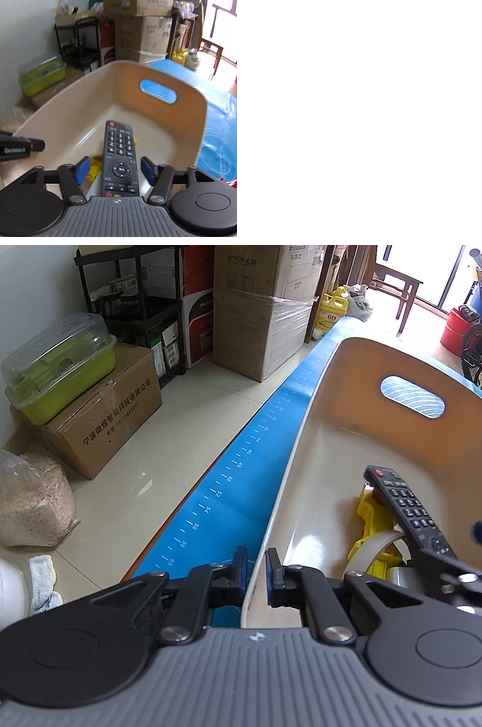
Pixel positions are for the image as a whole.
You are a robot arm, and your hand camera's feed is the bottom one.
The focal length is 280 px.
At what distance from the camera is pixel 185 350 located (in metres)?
0.965

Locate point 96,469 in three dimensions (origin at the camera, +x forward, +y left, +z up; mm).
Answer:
(778, 449, 52)

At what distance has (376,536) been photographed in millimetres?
185

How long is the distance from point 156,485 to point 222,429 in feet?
0.945

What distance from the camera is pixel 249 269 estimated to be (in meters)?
0.675

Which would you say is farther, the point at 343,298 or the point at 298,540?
the point at 343,298

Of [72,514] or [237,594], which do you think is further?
[72,514]

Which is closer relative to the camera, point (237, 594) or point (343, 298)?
point (237, 594)

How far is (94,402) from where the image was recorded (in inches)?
25.62

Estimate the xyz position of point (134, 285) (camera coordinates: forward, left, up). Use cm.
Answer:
(74.0, 39.4, 70.9)

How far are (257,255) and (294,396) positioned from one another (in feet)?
2.118

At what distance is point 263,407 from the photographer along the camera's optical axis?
1.085 ft

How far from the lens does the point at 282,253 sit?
23.13 inches

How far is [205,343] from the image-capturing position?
102.5 cm

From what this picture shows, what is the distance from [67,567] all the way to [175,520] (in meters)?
0.620

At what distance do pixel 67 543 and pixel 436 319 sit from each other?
10.598ft

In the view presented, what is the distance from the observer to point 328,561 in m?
0.231
